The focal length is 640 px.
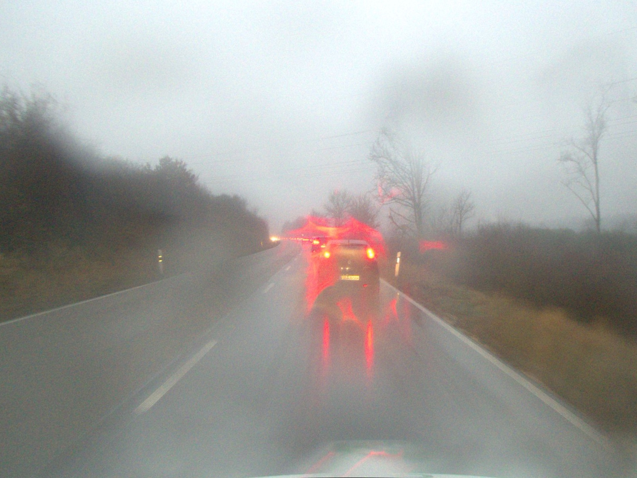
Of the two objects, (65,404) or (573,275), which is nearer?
(65,404)

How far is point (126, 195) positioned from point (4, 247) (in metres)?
14.0

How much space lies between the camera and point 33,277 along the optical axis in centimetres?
1939

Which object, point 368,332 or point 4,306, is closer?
point 4,306

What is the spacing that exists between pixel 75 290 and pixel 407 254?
12635mm

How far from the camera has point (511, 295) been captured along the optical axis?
782 inches

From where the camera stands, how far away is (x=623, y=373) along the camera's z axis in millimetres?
6892

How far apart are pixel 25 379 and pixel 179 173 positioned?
48604 millimetres

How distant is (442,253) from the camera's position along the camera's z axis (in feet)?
116

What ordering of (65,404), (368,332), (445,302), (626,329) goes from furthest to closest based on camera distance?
(368,332), (445,302), (626,329), (65,404)

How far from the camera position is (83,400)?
6.21m

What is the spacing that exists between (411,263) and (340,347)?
9.61 m

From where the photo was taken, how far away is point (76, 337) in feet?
32.9

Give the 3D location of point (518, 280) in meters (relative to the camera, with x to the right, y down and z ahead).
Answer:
(6.31, 1.24, 20.02)

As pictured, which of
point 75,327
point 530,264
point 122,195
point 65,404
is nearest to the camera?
point 65,404

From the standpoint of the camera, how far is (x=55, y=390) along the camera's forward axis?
6.70 meters

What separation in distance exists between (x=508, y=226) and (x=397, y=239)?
4.28 meters

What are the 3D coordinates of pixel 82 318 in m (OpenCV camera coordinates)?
(-4.34, 1.39, 12.10)

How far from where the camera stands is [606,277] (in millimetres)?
14960

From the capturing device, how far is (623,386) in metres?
6.55

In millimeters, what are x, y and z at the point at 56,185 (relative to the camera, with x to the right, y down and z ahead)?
(-10165, -1980, 25512)

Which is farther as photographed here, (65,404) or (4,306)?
(4,306)

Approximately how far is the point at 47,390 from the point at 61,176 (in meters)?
21.6
